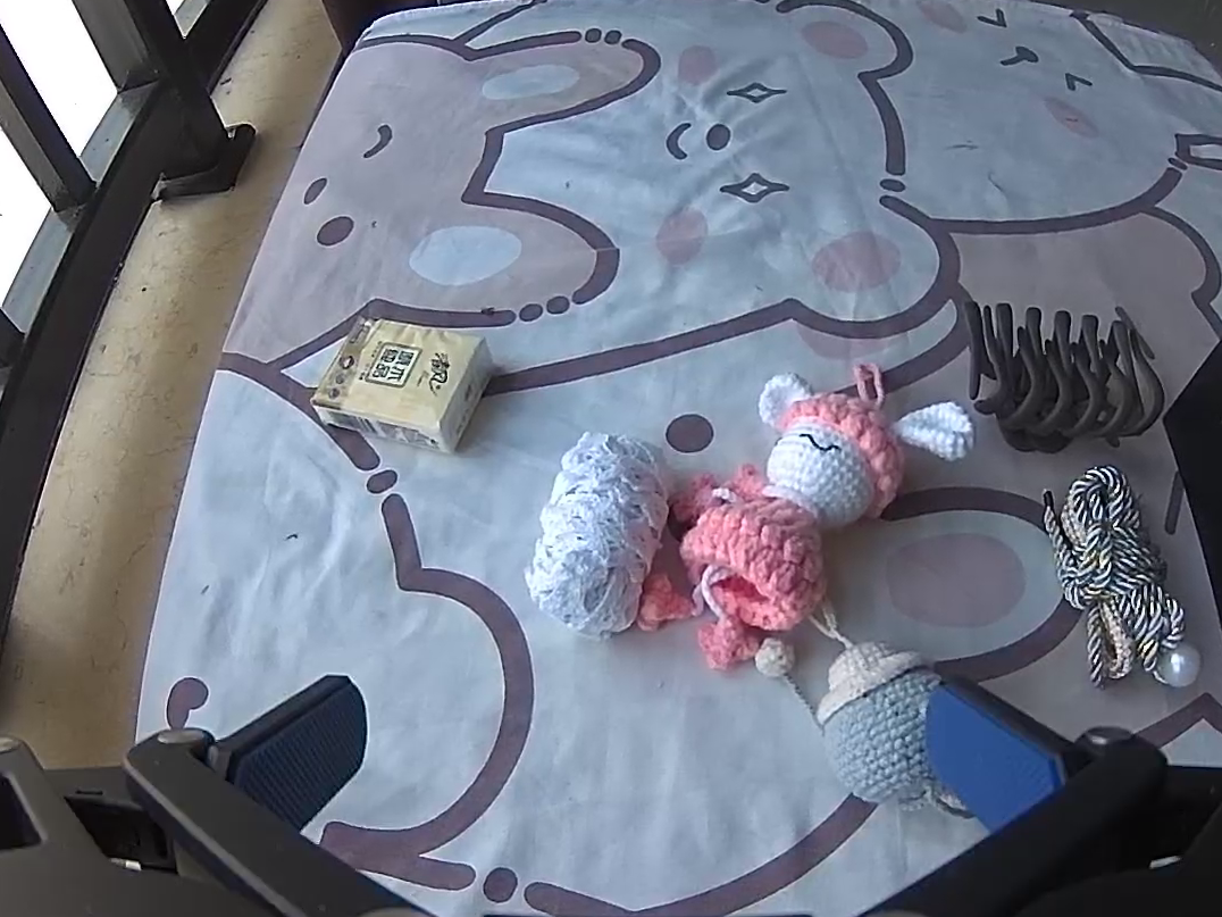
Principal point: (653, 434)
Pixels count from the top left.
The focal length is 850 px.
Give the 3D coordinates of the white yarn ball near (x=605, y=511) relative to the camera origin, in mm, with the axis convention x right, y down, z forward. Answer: (-15, 9, 327)
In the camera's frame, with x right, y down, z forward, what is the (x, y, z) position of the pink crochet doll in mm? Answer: (38, 22, 302)
